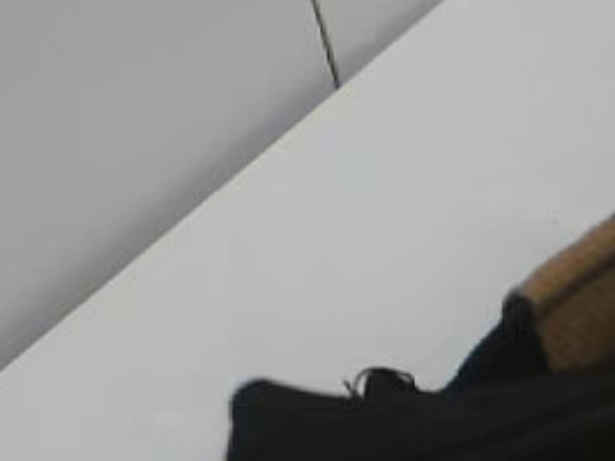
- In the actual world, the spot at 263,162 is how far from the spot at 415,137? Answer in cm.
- Estimated: 8.0 centimetres.
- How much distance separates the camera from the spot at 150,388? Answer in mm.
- Maybe 478 millimetres.
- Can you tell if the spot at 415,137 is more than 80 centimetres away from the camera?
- No
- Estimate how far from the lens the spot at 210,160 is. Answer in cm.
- Around 59.8 centimetres.
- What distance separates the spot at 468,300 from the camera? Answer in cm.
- It's about 47.5 centimetres away.
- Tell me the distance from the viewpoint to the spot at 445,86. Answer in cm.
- Maybe 61.5 centimetres.
